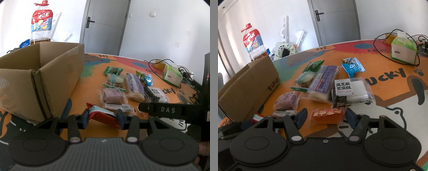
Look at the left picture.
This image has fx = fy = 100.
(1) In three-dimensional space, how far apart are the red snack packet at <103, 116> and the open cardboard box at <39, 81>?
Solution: 9.2 cm.
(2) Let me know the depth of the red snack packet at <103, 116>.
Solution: 13.0 cm.
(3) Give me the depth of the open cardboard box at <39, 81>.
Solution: 7.7 cm.
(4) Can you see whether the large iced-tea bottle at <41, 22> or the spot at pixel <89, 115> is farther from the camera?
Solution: The large iced-tea bottle at <41, 22>.
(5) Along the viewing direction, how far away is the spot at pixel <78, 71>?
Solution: 21.8 cm.
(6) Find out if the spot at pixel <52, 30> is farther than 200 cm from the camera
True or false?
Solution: False.
